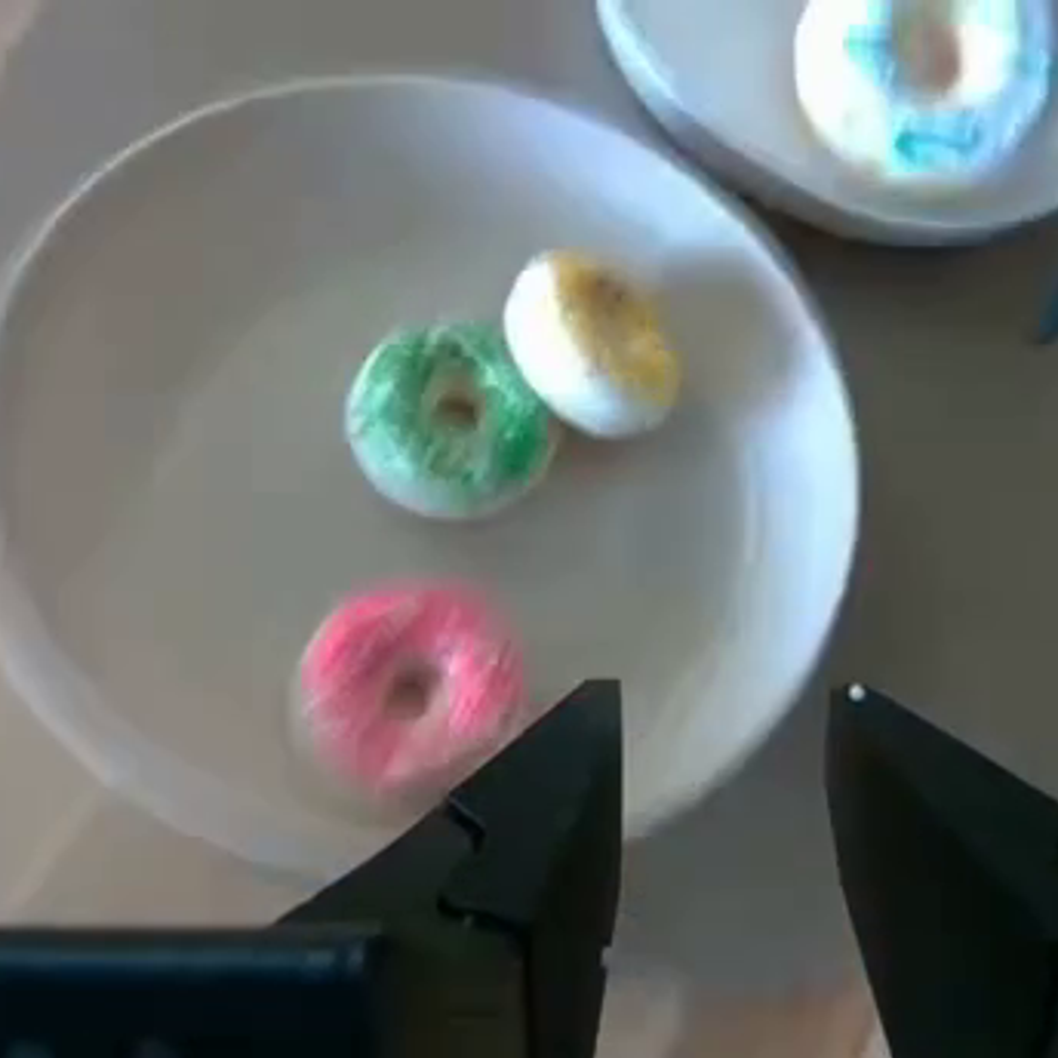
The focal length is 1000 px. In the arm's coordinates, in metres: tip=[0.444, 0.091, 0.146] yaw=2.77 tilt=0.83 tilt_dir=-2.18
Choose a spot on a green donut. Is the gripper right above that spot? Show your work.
Green donut: pixel (450, 416)
Going straight down, the gripper lands at: (550, 897)
Error right in the picture ≈ -0.034 m
Error up in the picture ≈ 0.104 m
Picture right, in the arm's axes = (cos(yaw), sin(yaw)) = (cos(2.77), sin(2.77)) = (-0.932, 0.363)
Picture up, in the arm's axes = (-sin(yaw), cos(yaw)) = (-0.363, -0.932)
Move = error right × picture right + error up × picture up = -0.034 × (-0.932, 0.363) + 0.104 × (-0.363, -0.932) = (-0.006, -0.109) m
Target = tip + move = (0.444, 0.091) + (-0.006, -0.109) = (0.438, -0.018) m
Length of the move = √((-0.006)² + (-0.109)²) = 0.109 m
Lined up (within 0.02 m)? 0.109 ≥ 0.02, so no
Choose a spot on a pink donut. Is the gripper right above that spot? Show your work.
Pink donut: pixel (404, 684)
Going straight down, the gripper lands at: (550, 897)
Error right in the picture ≈ -0.037 m
Error up in the picture ≈ 0.038 m
Picture right, in the arm's axes = (cos(yaw), sin(yaw)) = (cos(2.77), sin(2.77)) = (-0.932, 0.363)
Picture up, in the arm's axes = (-sin(yaw), cos(yaw)) = (-0.363, -0.932)
Move = error right × picture right + error up × picture up = -0.037 × (-0.932, 0.363) + 0.038 × (-0.363, -0.932) = (0.021, -0.049) m
Target = tip + move = (0.444, 0.091) + (0.021, -0.049) = (0.465, 0.042) m
Length of the move = √(0.021² + (-0.049)²) = 0.053 m
Lined up (within 0.02 m)? 0.053 ≥ 0.02, so no
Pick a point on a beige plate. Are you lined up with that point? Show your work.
Beige plate: pixel (124, 367)
Going straight down, the gripper lands at: (550, 897)
Error right in the picture ≈ -0.109 m
Error up in the picture ≈ 0.109 m
Picture right, in the arm's axes = (cos(yaw), sin(yaw)) = (cos(2.77), sin(2.77)) = (-0.932, 0.363)
Picture up, in the arm's axes = (-sin(yaw), cos(yaw)) = (-0.363, -0.932)
Move = error right × picture right + error up × picture up = -0.109 × (-0.932, 0.363) + 0.109 × (-0.363, -0.932) = (0.062, -0.141) m
Target = tip + move = (0.444, 0.091) + (0.062, -0.141) = (0.506, -0.050) m
Length of the move = √(0.062² + (-0.141)²) = 0.154 m
Lined up (within 0.02 m)? 0.154 ≥ 0.02, so no
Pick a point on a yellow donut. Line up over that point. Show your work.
Yellow donut: pixel (595, 333)
Going straight down, the gripper lands at: (550, 897)
Error right in the picture ≈ -0.003 m
Error up in the picture ≈ 0.122 m
Picture right, in the arm's axes = (cos(yaw), sin(yaw)) = (cos(2.77), sin(2.77)) = (-0.932, 0.363)
Picture up, in the arm's axes = (-sin(yaw), cos(yaw)) = (-0.363, -0.932)
Move = error right × picture right + error up × picture up = -0.003 × (-0.932, 0.363) + 0.122 × (-0.363, -0.932) = (-0.041, -0.115) m
Target = tip + move = (0.444, 0.091) + (-0.041, -0.115) = (0.403, -0.024) m
Length of the move = √((-0.041)² + (-0.115)²) = 0.122 m
Already lined up (within 0.02 m)? 0.122 ≥ 0.02, so no
